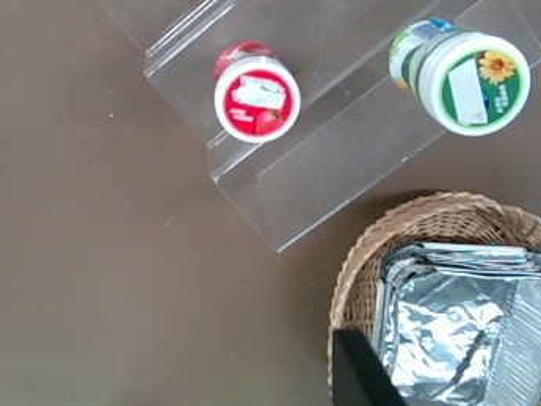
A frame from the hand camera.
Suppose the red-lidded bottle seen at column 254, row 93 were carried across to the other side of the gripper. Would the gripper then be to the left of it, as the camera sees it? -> No
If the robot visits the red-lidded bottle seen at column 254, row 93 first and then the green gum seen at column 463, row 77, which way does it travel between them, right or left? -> Right
